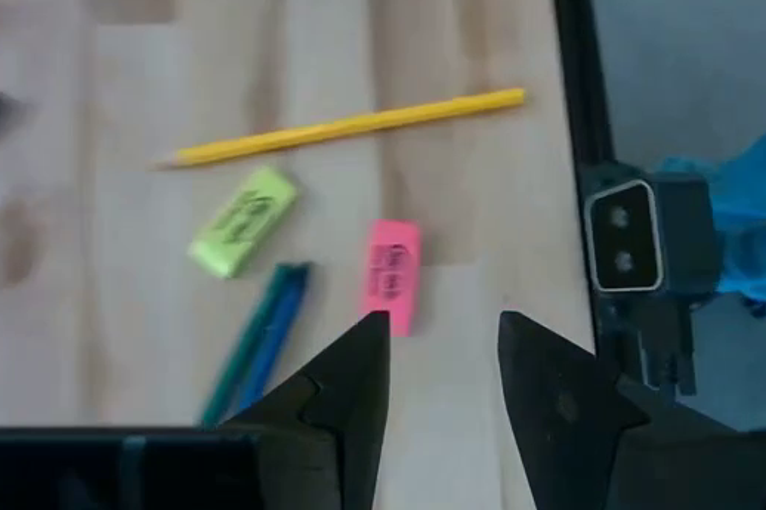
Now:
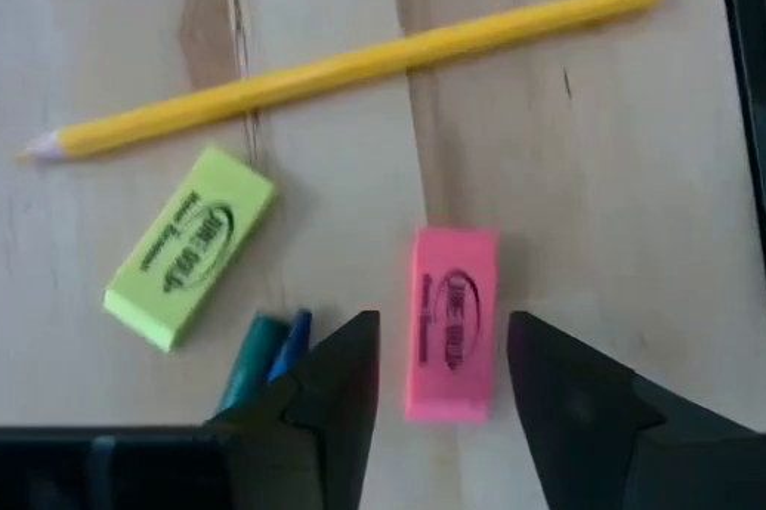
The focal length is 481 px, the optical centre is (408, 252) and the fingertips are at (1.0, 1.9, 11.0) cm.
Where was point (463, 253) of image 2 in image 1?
[402, 236]
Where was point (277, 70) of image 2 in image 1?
[302, 126]
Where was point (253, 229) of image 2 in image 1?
[282, 213]
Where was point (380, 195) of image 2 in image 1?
[356, 200]
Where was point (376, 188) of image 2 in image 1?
[354, 195]
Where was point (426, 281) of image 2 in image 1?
[378, 249]
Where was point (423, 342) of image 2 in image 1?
[373, 282]
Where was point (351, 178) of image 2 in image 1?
[340, 188]
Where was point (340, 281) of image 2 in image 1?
[329, 246]
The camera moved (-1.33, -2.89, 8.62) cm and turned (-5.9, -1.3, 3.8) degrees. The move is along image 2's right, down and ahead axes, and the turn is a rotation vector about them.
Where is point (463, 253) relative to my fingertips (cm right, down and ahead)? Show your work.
Same point in image 1: (402, 236)
Lens distortion: small
Without the rotation = (402, 236) rotated by (5.9, 1.3, -3.8) degrees = (410, 186)
Shift in y = 186 - 253 = -67 px
Pixels from centre = 186 - 252 = -66 px
Depth = (focal length · move down - pixels from centre · move ahead) / shift = (481 · (-2.89) - (-66) · 8.62) / (-67) = (-1390.09 - (-568.92)) / (-67) = -821.17 / (-67) = 12.3 cm
Right of the camera = (x - centre x) · depth / focal length = (463 - 408) · 12.3 / 481 = 1.4 cm
Down from the camera = (y - centre y) · depth / focal length = (253 - 252) · 12.3 / 481 = 0.0 cm
Offset = (right, down, depth) - fingertips = (1.4, 0.0, 12.3) - (1.0, 1.9, 11.0) = (0.4, -1.9, 1.3) cm
If I closed now, would that point be between the fingertips? no
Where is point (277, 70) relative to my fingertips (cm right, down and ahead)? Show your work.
Same point in image 1: (302, 126)
Lens distortion: small
Without the rotation = (302, 126) rotated by (5.9, 1.3, -3.8) degrees = (300, 79)
Shift in x = 300 - 277 = 23 px
Pixels from centre = 300 - 408 = -108 px
Depth = (focal length · move right - pixels from centre · move ahead) / shift = (481 · (-1.33) - (-108) · 8.62) / 23 = (-639.73 - (-930.96)) / 23 = 291.23 / 23 = 12.7 cm
Right of the camera = (x - centre x) · depth / focal length = (277 - 408) · 12.7 / 481 = -3.5 cm
Down from the camera = (y - centre y) · depth / focal length = (70 - 252) · 12.7 / 481 = -4.8 cm
Offset = (right, down, depth) - fingertips = (-3.5, -4.8, 12.7) - (1.0, 1.9, 11.0) = (-4.5, -6.7, 1.7) cm
If I closed now, would that point be between the fingertips? no
